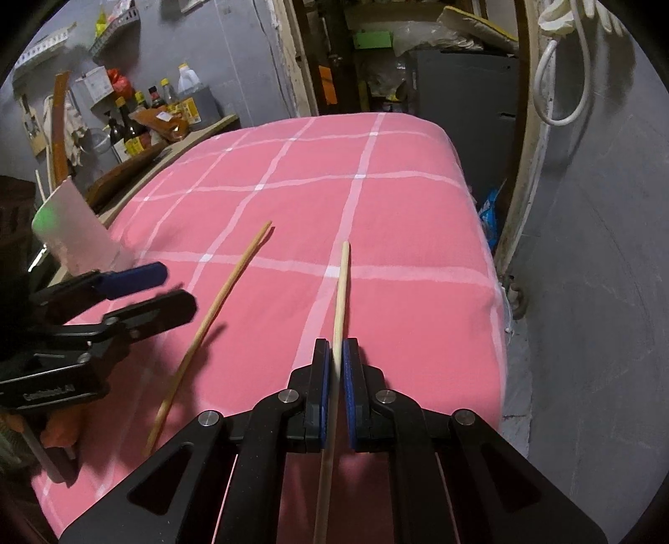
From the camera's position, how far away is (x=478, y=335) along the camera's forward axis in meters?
0.116

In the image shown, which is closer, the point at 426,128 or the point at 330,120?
the point at 426,128

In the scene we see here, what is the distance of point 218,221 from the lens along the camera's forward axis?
22.6 cm

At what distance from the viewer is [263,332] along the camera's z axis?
5.58 inches

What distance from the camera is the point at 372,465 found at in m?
0.086

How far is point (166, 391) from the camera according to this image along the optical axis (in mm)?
125

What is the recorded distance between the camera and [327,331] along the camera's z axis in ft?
0.447

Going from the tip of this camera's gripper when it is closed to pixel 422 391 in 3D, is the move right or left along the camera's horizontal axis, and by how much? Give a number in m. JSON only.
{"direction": "right", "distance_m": 0.040}

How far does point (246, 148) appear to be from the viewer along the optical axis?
32.1 centimetres

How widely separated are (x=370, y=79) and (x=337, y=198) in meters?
1.880

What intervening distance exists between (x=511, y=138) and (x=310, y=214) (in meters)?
1.153

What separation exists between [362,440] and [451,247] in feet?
0.435

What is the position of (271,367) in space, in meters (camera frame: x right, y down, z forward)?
(-0.032, 0.046, 0.127)

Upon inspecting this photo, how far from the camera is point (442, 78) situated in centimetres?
70.5

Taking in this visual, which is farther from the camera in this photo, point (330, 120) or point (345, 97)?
point (345, 97)

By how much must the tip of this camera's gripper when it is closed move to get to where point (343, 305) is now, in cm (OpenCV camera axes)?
(0.5, -2.2, 1.2)

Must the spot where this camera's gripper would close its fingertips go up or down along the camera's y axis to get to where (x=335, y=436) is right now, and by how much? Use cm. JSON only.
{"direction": "down", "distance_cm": 3.2}

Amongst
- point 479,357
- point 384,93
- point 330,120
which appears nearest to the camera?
point 479,357

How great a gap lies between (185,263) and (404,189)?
19.8cm

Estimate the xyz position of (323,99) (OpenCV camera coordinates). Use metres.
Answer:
(-0.028, -0.615, 0.723)

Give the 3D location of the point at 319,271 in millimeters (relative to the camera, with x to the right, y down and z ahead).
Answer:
(-8, -5, 165)

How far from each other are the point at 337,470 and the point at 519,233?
0.998 meters

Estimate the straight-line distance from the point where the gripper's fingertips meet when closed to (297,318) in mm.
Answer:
30

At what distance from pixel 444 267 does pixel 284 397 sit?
0.118 metres

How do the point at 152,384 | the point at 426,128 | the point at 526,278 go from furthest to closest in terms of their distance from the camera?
1. the point at 526,278
2. the point at 426,128
3. the point at 152,384

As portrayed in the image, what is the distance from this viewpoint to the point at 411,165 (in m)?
0.218

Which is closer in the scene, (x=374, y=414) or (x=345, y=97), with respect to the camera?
(x=374, y=414)
